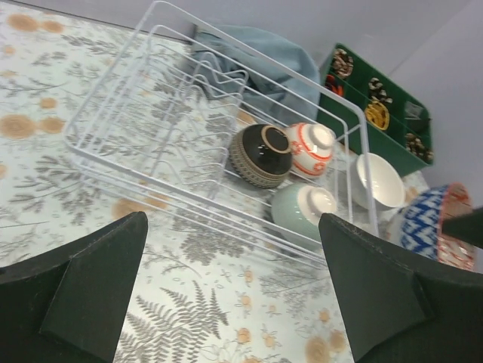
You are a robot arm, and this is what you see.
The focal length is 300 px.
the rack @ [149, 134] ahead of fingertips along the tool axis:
274 mm
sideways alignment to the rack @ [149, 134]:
Left: 135 mm
